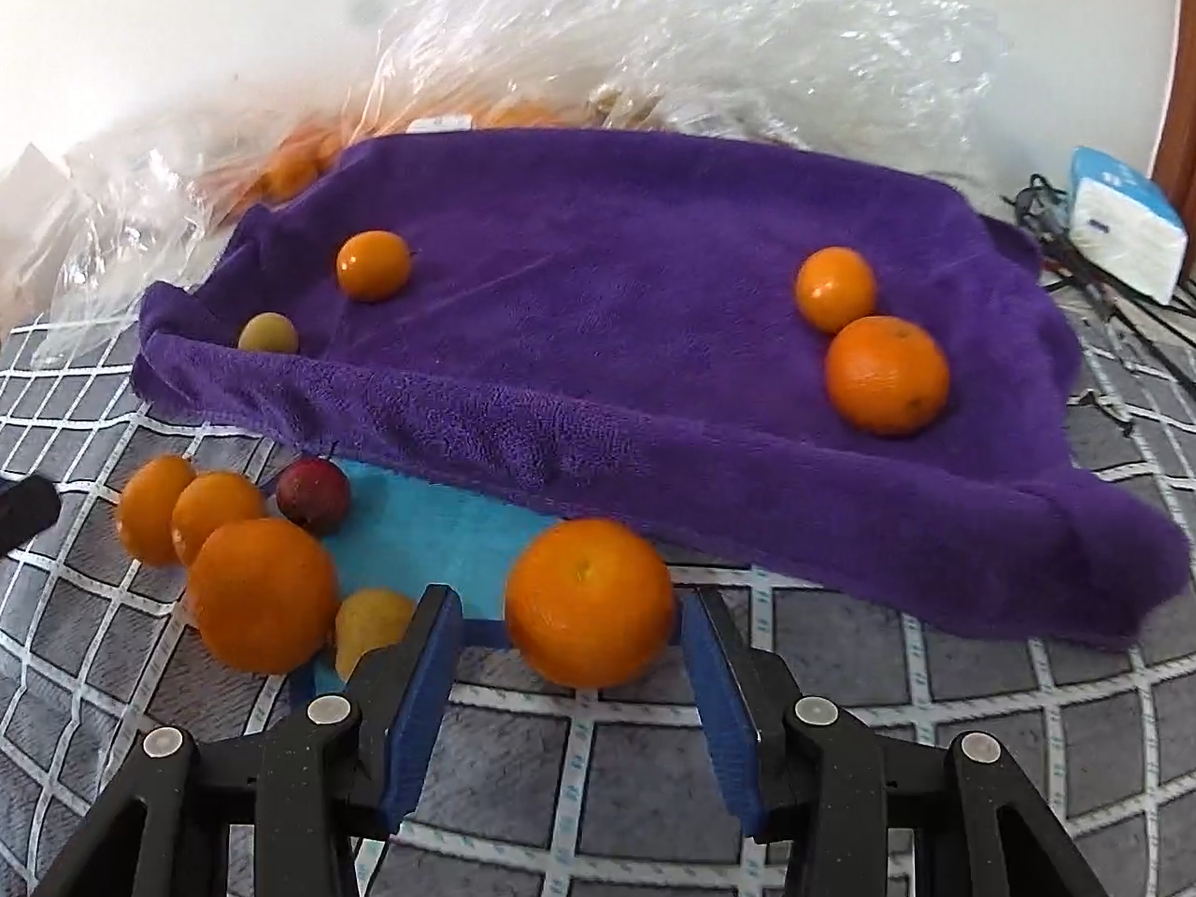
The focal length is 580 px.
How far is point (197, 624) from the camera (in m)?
0.118
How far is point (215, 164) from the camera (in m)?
0.298
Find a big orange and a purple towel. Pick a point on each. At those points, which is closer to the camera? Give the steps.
Big orange: pixel (589, 595), depth ≈ 10.9 cm
Purple towel: pixel (594, 338), depth ≈ 20.6 cm
Comparison: 10.9 < 20.6
Closer to the camera: big orange
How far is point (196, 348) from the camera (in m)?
0.178
